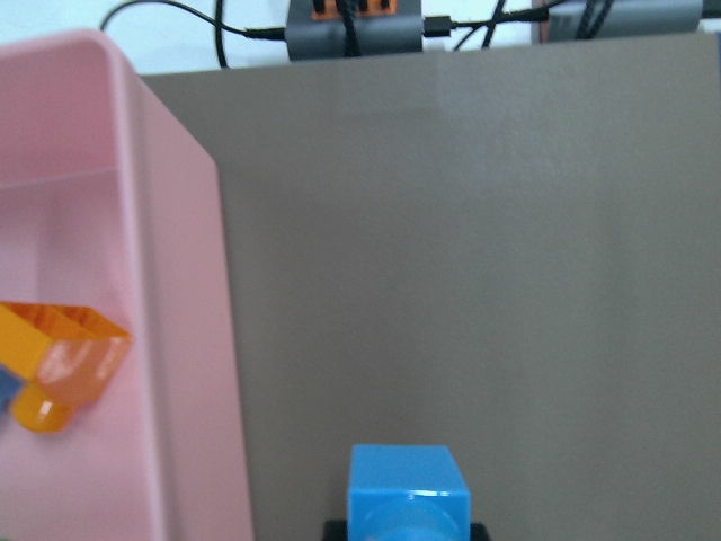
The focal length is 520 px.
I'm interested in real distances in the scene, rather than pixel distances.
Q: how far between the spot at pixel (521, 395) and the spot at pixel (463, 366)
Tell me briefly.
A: 2.9 centimeters
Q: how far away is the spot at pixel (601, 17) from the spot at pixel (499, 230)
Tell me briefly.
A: Estimated: 15.0 centimeters.
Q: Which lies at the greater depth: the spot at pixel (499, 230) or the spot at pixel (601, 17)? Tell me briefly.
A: the spot at pixel (601, 17)
